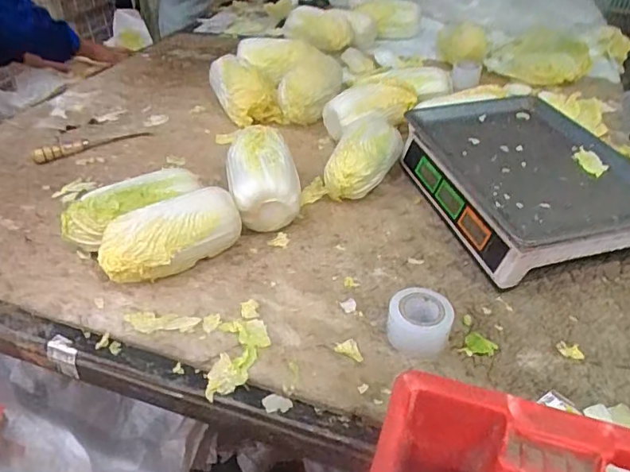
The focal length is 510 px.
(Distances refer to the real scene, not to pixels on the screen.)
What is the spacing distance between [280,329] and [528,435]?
0.290 meters

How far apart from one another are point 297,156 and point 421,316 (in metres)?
0.483

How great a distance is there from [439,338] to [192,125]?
65.4cm

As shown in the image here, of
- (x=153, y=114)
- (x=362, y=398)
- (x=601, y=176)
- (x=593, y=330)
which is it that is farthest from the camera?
(x=153, y=114)

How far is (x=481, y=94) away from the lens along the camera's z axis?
2.857 ft

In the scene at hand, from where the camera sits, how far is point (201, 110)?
1053 millimetres

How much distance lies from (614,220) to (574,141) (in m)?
0.181

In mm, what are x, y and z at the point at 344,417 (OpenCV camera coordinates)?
(30, 184, 511)

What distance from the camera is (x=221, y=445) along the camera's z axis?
3.308 feet

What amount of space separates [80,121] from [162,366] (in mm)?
641

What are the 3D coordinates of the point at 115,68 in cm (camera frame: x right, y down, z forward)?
(-47.0, -39.5, 119.3)

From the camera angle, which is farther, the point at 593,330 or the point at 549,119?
the point at 549,119

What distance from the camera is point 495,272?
24.41 inches

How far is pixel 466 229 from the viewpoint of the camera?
0.673 meters

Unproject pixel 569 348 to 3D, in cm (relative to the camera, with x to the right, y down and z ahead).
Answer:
(27.8, 12.3, 55.2)

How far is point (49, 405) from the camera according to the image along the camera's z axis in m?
1.044

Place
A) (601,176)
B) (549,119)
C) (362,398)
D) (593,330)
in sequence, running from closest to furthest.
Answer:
(362,398) → (593,330) → (601,176) → (549,119)

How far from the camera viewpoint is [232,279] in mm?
647

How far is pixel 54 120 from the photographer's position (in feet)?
3.301

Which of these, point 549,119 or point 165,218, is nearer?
point 165,218

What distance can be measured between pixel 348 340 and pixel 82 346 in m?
0.308

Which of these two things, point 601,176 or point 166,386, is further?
point 601,176

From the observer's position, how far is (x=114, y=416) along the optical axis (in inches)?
41.10
